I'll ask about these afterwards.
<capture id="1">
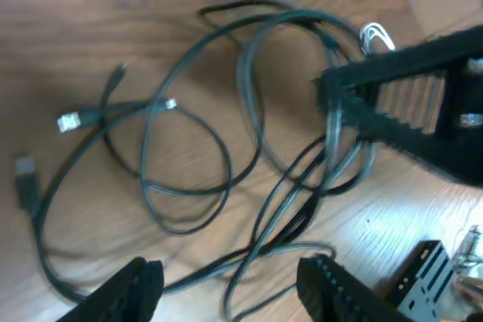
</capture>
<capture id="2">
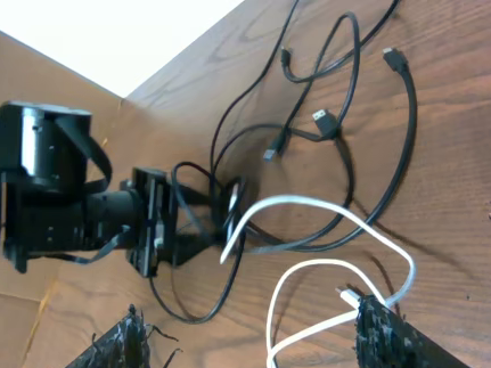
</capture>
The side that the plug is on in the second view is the right.
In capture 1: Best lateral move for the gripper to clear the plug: right.
